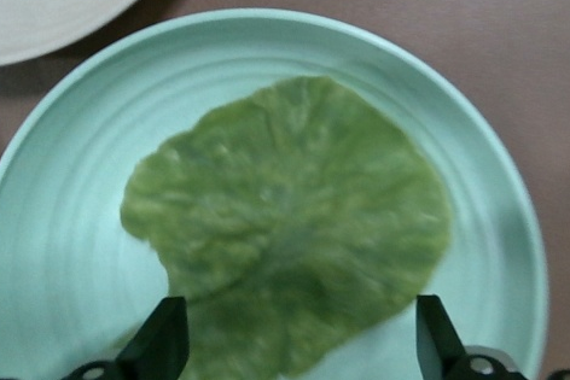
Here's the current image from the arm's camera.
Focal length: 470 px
1. what correction lines the end effector up with the lettuce at 294,215? horizontal and vertical
(A) 0.1 in to the left; 1.2 in up
(B) 0.1 in to the left; 1.2 in down
(A) 0.1 in to the left; 1.2 in up
2. Quick one: fingertip distance to the plate at 47,245?
(A) 3.8 in
(B) 1.3 in
(C) 2.2 in
(A) 3.8 in
3. How far to go forward till I'm level with the lettuce at 294,215 in inches?
0.3 in
